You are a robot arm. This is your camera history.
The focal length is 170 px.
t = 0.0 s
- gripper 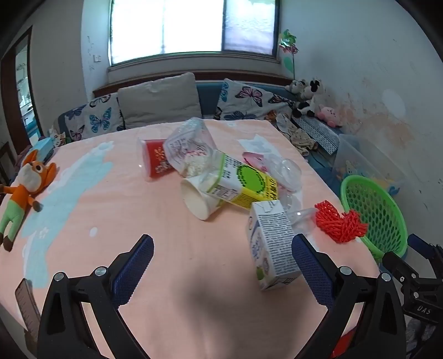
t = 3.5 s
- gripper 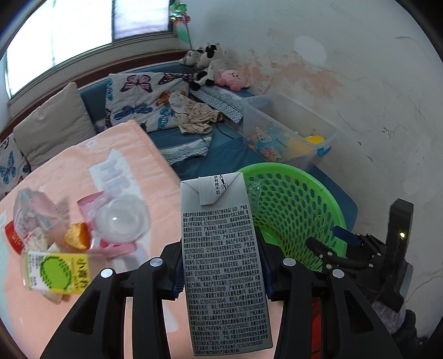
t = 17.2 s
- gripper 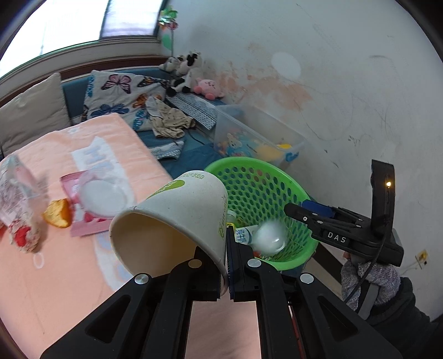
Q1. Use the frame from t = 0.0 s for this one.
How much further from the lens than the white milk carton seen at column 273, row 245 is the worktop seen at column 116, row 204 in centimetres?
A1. 11.6 cm.

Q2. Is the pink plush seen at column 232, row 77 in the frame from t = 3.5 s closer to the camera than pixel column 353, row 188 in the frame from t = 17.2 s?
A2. No.

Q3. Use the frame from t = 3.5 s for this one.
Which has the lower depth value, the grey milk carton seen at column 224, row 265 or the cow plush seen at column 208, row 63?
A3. The grey milk carton.

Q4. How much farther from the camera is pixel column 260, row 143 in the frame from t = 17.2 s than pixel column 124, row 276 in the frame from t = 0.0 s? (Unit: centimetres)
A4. 62.8 cm.

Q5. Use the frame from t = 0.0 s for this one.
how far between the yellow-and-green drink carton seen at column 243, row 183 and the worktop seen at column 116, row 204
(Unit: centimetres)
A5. 24.8 cm.

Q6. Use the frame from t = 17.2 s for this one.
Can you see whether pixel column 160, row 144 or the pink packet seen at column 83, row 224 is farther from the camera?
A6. Pixel column 160, row 144.

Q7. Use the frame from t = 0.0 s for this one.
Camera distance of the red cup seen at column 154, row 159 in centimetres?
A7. 31.3 cm.

